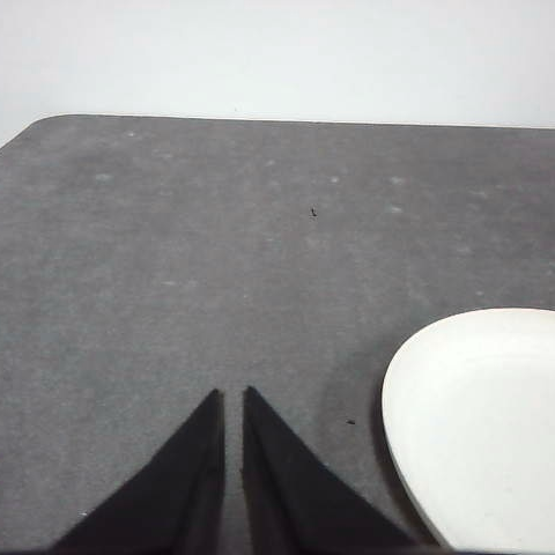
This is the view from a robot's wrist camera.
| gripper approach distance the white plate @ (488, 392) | 0.146 m |
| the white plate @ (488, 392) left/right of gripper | right |
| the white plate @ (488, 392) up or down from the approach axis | down |
